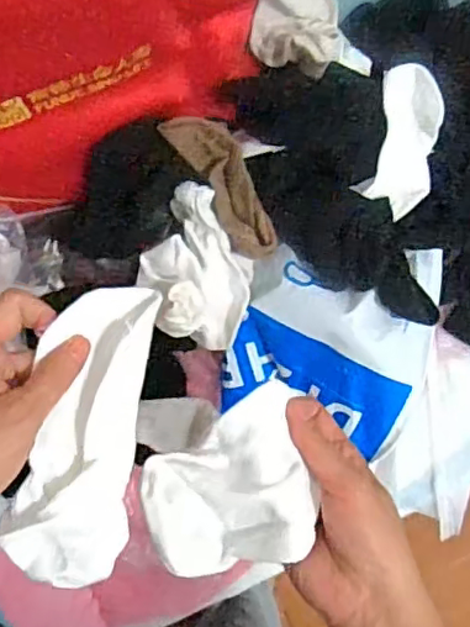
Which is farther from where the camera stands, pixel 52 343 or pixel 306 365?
pixel 306 365

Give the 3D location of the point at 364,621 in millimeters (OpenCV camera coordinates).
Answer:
(68, 162, 369)

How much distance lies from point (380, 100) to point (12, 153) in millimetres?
274

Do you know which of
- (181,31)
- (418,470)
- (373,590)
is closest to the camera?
(373,590)

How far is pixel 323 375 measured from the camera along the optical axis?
22.54 inches

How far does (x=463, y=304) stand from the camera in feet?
2.05

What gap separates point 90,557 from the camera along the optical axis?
1.095 feet

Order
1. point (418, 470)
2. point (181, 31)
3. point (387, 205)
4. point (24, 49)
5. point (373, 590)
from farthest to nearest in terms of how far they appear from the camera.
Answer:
point (418, 470)
point (387, 205)
point (181, 31)
point (24, 49)
point (373, 590)

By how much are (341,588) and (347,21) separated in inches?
16.45

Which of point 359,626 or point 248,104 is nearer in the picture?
point 359,626

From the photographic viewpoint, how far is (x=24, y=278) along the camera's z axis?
1.860 feet

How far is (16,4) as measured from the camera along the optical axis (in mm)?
402

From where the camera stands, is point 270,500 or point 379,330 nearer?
point 270,500

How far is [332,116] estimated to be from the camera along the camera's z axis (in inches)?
20.71

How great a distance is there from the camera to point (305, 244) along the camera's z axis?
561 millimetres

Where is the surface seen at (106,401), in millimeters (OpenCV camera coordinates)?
(-66, 45, 359)

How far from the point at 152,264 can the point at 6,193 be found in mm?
124

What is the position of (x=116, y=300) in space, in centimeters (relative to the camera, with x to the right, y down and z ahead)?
(-6.6, -0.7, 38.6)

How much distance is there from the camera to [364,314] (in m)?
0.55

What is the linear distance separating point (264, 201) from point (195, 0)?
0.548 ft

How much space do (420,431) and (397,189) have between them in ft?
0.82

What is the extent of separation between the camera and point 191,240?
0.56 metres

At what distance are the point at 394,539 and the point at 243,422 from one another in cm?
10.1
